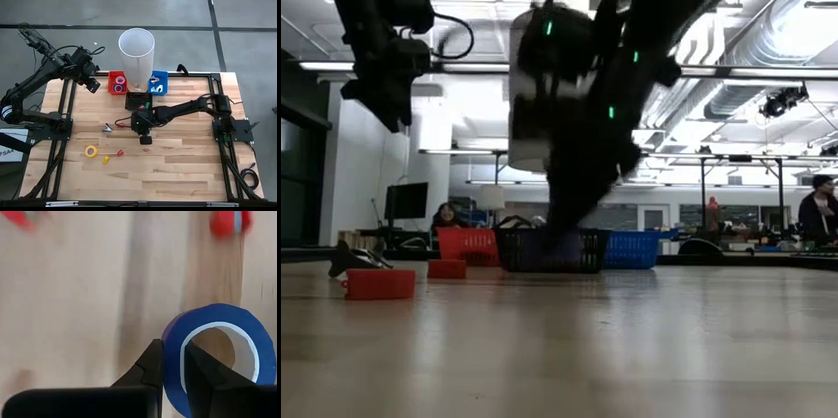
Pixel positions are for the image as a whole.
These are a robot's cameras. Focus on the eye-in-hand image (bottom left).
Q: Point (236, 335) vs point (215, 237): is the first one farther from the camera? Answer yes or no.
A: No
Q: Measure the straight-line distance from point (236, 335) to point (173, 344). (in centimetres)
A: Around 4.0 centimetres
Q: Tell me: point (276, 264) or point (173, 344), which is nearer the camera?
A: Point (173, 344)
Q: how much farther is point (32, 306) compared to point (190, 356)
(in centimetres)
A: Around 6.3 centimetres
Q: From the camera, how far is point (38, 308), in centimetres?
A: Around 14.4 centimetres
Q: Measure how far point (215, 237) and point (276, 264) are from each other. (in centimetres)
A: Around 5.1 centimetres
